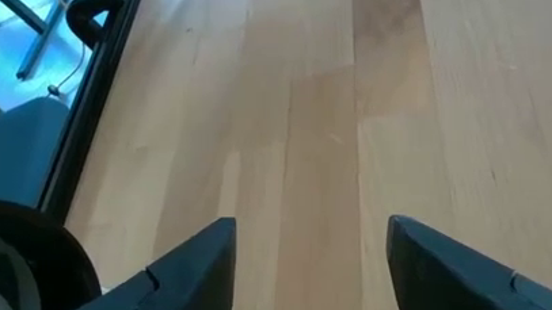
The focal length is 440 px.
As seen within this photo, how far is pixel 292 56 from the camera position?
0.341 metres

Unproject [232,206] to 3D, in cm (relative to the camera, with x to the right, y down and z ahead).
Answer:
(-2.9, 3.4, 28.9)

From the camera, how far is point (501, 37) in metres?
0.270

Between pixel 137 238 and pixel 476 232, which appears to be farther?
pixel 137 238

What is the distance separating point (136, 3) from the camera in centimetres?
49.5

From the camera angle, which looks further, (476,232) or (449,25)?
(449,25)

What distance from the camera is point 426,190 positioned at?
9.41 inches

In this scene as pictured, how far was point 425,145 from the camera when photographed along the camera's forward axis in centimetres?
25.4

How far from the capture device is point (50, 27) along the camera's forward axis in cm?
264.3

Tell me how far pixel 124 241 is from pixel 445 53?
0.254 m

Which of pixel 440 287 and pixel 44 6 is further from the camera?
pixel 44 6

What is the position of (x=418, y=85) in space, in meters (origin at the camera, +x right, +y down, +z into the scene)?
(0.089, -0.043, 0.278)

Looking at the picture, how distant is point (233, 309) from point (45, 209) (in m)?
0.203

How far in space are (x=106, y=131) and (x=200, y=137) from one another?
0.112 m

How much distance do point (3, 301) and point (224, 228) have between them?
14.7 centimetres

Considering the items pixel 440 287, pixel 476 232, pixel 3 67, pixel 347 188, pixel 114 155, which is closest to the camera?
pixel 440 287

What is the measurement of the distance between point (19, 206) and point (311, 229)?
0.495 feet

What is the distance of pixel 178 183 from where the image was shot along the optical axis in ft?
1.057

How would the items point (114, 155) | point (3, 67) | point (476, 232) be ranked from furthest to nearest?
point (3, 67) > point (114, 155) > point (476, 232)

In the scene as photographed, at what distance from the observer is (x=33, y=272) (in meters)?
0.205

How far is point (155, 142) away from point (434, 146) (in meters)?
0.217

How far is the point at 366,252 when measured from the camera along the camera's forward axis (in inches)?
9.24

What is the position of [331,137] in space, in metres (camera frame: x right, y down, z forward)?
(0.035, -0.011, 0.285)
